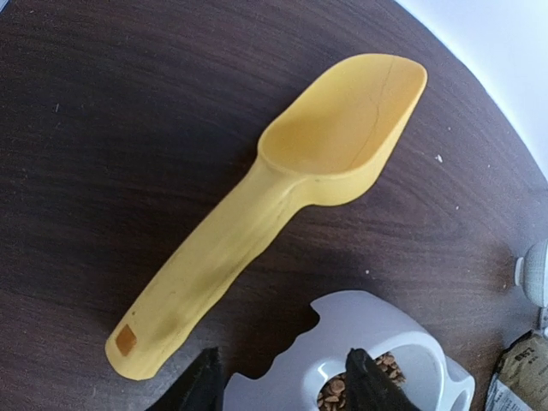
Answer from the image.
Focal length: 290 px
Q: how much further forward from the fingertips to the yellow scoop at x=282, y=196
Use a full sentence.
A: Only counting the approach direction, the yellow scoop at x=282, y=196 is forward of the fingertip plane by 0.042 m.
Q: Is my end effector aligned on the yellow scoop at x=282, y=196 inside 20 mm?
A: No
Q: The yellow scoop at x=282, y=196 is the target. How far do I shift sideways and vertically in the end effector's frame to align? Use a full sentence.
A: To line the gripper up with the yellow scoop at x=282, y=196 in its own frame, it should move 0.001 m left and 0.047 m up.
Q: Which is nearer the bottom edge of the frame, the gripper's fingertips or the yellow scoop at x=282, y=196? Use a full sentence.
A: The gripper's fingertips are nearer the bottom of the frame than the yellow scoop at x=282, y=196.
